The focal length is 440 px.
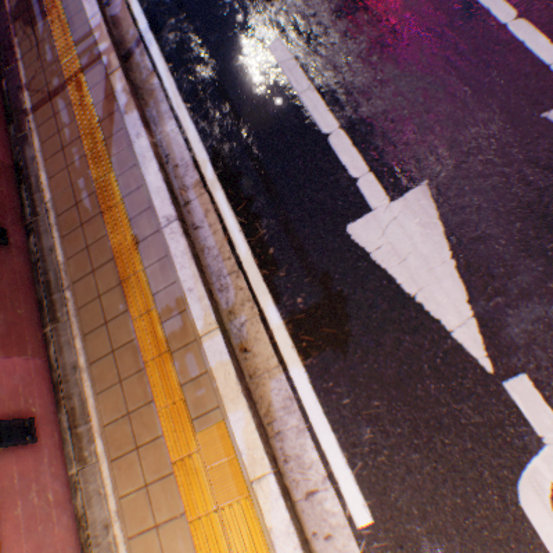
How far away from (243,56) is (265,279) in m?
3.03

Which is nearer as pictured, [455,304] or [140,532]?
[455,304]

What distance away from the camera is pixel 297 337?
4540 millimetres

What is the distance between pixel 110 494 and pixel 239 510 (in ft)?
4.62

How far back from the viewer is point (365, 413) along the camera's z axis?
4.21m

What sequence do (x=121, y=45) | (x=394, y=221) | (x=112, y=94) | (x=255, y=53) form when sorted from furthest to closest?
1. (x=121, y=45)
2. (x=112, y=94)
3. (x=255, y=53)
4. (x=394, y=221)

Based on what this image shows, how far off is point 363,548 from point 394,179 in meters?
3.25

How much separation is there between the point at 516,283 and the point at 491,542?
198cm

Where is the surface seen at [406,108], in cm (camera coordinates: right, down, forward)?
(137, -180, 461)

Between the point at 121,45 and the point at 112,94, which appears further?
the point at 121,45

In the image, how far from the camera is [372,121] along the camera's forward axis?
15.5ft

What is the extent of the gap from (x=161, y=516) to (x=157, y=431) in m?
0.72

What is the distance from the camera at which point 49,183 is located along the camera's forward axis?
5.93 meters

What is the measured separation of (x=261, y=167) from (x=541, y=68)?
116 inches

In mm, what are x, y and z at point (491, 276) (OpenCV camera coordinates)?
(1858, -37, 4069)

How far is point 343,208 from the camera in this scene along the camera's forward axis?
464 centimetres

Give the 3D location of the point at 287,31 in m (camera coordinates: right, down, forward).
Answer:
(0.14, -3.16, 5.34)

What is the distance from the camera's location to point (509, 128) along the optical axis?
424 cm

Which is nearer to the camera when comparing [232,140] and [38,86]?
[232,140]

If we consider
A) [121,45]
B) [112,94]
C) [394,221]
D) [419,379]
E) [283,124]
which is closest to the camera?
[419,379]

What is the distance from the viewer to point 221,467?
14.2 feet

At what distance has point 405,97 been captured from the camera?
4.64m

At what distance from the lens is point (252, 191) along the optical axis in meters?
5.03
